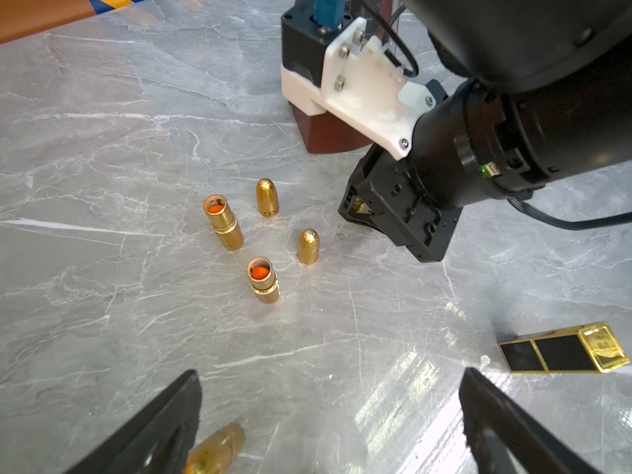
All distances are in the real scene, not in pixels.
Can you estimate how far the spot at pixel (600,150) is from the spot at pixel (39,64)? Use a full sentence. The real-world distance between the spot at pixel (39,64) and the spot at pixel (600,150) is approximately 50.3 cm.
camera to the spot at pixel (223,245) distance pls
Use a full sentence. In this image, the depth of the spot at pixel (223,245) is roughly 23.8 cm.
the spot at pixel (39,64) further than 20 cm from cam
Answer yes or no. Yes.
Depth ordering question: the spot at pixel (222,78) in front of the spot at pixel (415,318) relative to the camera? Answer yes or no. No.
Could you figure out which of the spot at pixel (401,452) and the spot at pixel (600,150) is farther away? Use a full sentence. Out of the spot at pixel (401,452) and the spot at pixel (600,150), the one further from the camera is the spot at pixel (401,452).
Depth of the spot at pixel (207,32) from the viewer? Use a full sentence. In camera coordinates, the spot at pixel (207,32) has a depth of 36.3 cm.
